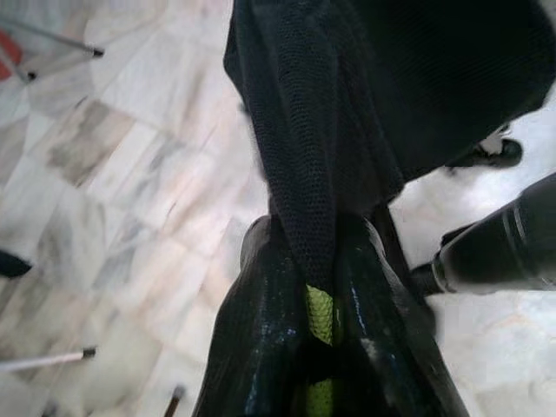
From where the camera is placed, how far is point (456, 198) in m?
0.78

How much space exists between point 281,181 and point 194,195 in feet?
3.23

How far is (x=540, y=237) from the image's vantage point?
25.7 cm

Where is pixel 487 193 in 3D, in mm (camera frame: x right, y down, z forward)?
(458, -32, 767)

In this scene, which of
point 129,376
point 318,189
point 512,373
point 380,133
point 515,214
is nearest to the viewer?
point 318,189

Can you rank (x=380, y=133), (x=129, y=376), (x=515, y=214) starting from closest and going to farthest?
1. (x=380, y=133)
2. (x=515, y=214)
3. (x=129, y=376)

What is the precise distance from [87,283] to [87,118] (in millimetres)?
587

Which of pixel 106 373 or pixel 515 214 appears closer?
pixel 515 214

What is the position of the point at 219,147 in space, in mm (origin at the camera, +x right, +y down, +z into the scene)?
(-180, -177, 1029)

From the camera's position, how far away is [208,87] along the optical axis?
3.565 ft

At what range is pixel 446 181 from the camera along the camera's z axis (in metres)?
0.80

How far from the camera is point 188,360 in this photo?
3.016ft

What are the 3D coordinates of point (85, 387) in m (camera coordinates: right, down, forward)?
(-0.565, 0.523, 1.005)

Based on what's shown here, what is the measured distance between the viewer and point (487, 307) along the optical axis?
73.2 centimetres

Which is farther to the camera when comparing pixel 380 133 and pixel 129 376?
pixel 129 376

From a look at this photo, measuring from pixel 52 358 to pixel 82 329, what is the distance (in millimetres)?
114

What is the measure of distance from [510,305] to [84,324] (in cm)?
113.6

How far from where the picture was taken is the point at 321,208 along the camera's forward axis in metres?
0.07

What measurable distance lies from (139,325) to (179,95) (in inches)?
27.91

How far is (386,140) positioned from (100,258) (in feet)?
3.82

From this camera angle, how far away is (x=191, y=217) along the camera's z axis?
39.75 inches

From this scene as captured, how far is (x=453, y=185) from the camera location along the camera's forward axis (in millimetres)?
790

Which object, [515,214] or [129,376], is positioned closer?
[515,214]
